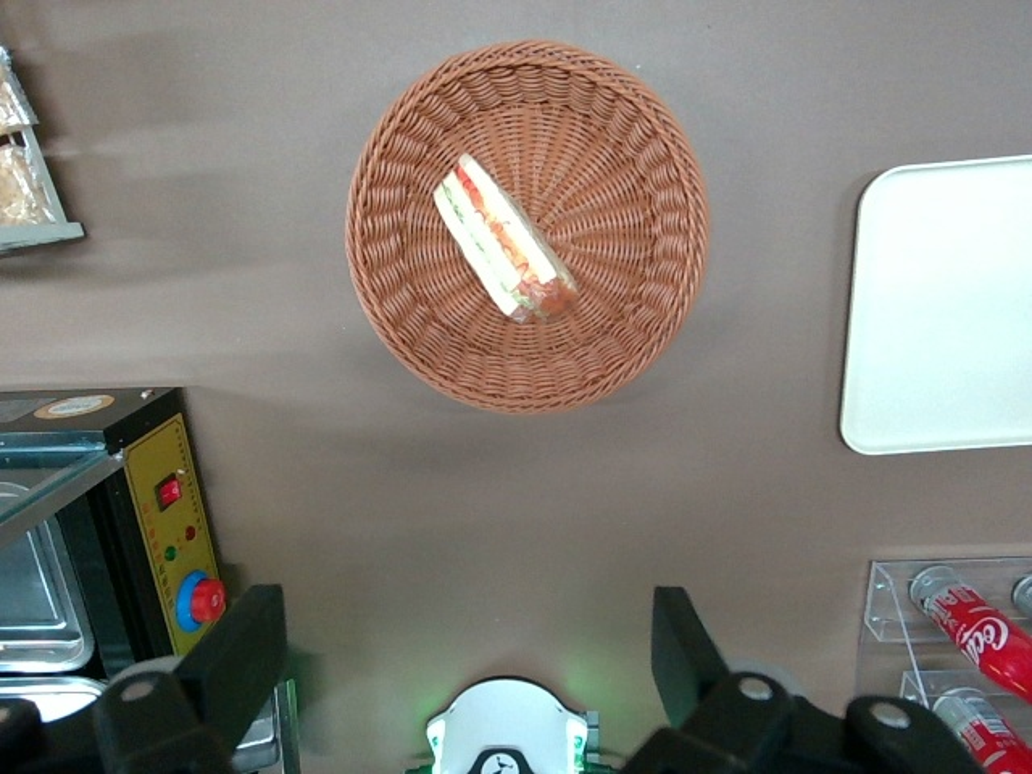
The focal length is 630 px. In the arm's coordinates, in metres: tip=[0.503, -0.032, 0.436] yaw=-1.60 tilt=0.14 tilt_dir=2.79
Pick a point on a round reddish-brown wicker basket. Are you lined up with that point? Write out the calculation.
Round reddish-brown wicker basket: at (629, 323)
Going straight down, the gripper lands at: (524, 313)
Gap right in the image ~ 0.094 m
Gap up in the image ~ -0.004 m
Image right, in the arm's axes = (cos(yaw), sin(yaw)) = (cos(-1.60), sin(-1.60)) = (-0.029, -1.000)
Image up, in the arm's axes = (-sin(yaw), cos(yaw)) = (1.000, -0.029)
Move = gap right * image right + gap up * image up = 0.094 * (-0.029, -1.000) + (-0.004) * (1.000, -0.029) = (-0.007, -0.094) m
Goal = tip + move = (0.503, -0.032) + (-0.007, -0.094) = (0.496, -0.126) m
Distance to move = sqrt((-0.007)**2 + (-0.094)**2) = 0.094 m
Lined up (within 0.02 m)? 0.094 >= 0.02, so no
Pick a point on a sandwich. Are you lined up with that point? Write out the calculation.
Sandwich: at (503, 241)
Going straight down, the gripper lands at: (524, 313)
Gap right in the image ~ -0.011 m
Gap up in the image ~ 0.072 m
Image right, in the arm's axes = (cos(yaw), sin(yaw)) = (cos(-1.60), sin(-1.60)) = (-0.029, -1.000)
Image up, in the arm's axes = (-sin(yaw), cos(yaw)) = (1.000, -0.029)
Move = gap right * image right + gap up * image up = -0.011 * (-0.029, -1.000) + 0.072 * (1.000, -0.029) = (0.072, 0.009) m
Goal = tip + move = (0.503, -0.032) + (0.072, 0.009) = (0.575, -0.023) m
Distance to move = sqrt(0.072**2 + 0.009**2) = 0.073 m
Lined up (within 0.02 m)? 0.073 >= 0.02, so no
